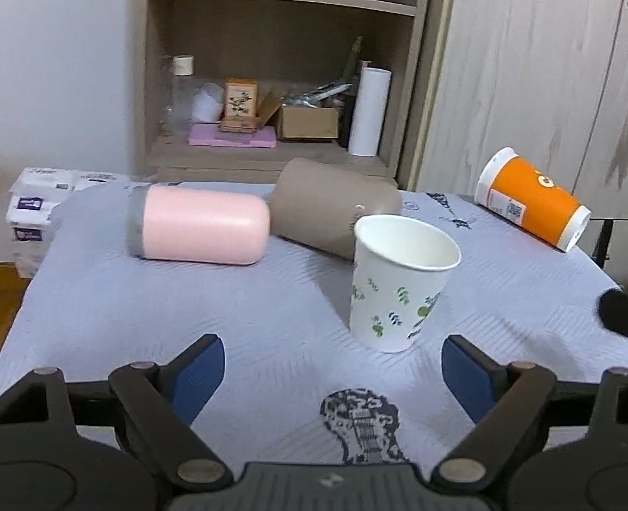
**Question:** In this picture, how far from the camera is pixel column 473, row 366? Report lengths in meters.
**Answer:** 0.117 metres

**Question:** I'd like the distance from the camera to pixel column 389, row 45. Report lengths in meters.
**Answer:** 0.795 metres

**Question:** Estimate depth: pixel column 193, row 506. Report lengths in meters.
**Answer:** 0.053 metres

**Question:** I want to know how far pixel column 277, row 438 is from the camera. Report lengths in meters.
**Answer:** 0.239 metres

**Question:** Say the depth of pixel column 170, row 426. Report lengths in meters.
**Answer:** 0.074 metres

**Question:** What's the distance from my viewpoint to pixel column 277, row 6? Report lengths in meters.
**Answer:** 0.871 metres

